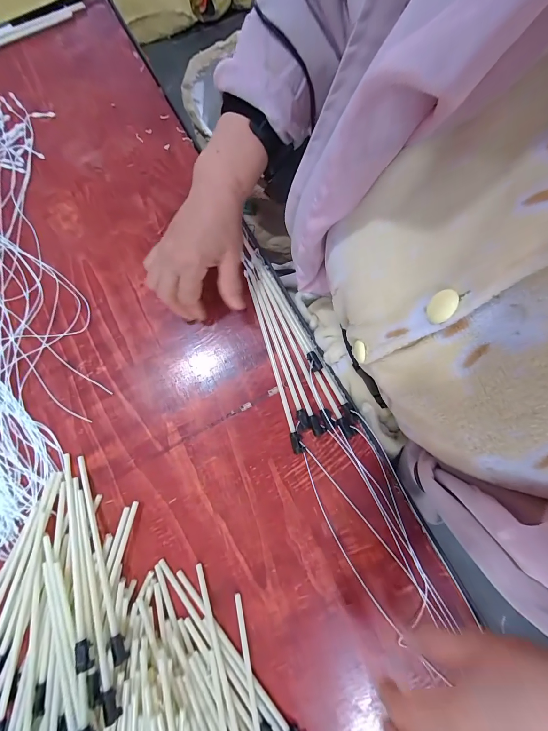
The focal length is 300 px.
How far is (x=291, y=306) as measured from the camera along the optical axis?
370 mm

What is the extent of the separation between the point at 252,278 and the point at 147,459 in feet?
0.820

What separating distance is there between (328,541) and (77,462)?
29.4cm

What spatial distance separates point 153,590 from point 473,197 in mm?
432

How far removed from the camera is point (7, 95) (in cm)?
44.3

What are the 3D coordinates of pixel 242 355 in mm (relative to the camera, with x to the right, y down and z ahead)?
(-38, -12, 361)

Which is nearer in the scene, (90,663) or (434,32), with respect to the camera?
(434,32)

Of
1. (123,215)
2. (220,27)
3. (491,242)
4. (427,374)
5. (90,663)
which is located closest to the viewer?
(491,242)

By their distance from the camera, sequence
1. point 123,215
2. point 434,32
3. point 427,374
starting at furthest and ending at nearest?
point 123,215 > point 427,374 > point 434,32

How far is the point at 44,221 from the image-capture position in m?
0.404

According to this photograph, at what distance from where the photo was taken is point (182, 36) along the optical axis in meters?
1.337

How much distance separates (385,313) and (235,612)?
0.331 m

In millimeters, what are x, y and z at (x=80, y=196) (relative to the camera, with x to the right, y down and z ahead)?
(-267, -233, 412)

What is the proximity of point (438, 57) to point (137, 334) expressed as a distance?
357mm

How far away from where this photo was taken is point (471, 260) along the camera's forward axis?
0.174m

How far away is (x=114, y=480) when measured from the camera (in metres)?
0.340

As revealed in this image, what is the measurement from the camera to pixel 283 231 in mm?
666

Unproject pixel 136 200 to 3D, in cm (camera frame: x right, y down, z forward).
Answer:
(-18.7, -22.5, 40.7)

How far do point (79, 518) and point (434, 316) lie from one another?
39.9 centimetres

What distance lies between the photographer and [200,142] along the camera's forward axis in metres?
0.554

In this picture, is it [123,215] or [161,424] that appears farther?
[123,215]

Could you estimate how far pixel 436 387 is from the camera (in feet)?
0.670
